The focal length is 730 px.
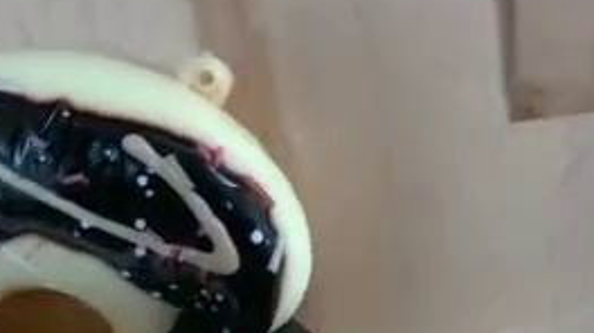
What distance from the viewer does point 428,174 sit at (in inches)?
4.54

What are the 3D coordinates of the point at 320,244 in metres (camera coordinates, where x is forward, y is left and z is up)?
(0.116, -0.003, -0.012)

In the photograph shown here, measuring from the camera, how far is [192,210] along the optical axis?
3.67 inches

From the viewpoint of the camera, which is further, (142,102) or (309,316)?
(309,316)

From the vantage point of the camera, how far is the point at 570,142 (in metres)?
0.115

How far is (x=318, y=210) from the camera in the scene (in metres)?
0.116

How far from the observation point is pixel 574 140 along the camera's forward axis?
11.5cm

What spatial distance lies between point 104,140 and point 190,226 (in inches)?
0.61

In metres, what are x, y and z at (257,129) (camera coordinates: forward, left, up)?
(0.114, 0.006, 0.006)

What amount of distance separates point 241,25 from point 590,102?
52 millimetres

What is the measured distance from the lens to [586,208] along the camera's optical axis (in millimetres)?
116

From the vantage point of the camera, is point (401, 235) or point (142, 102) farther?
point (401, 235)

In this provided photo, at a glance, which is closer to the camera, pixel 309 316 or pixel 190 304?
pixel 190 304

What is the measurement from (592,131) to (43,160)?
0.079 metres

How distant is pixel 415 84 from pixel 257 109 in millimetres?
24

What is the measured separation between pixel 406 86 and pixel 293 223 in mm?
28

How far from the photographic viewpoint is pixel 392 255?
0.116 m

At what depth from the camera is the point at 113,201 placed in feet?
0.300

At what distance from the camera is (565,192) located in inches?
4.56

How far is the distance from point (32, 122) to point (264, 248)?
34 millimetres

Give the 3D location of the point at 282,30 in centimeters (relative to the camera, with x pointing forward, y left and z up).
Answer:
(11.3, 0.3, 2.0)
